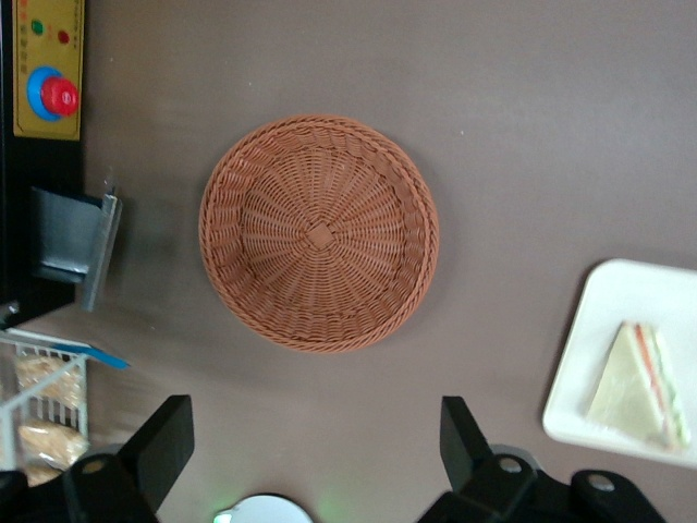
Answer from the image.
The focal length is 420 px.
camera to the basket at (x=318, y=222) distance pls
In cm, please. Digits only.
54.3

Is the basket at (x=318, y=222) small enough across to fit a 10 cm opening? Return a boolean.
false

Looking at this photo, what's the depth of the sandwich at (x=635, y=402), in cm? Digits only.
57.3

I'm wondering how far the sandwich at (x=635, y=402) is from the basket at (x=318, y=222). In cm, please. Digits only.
49.4

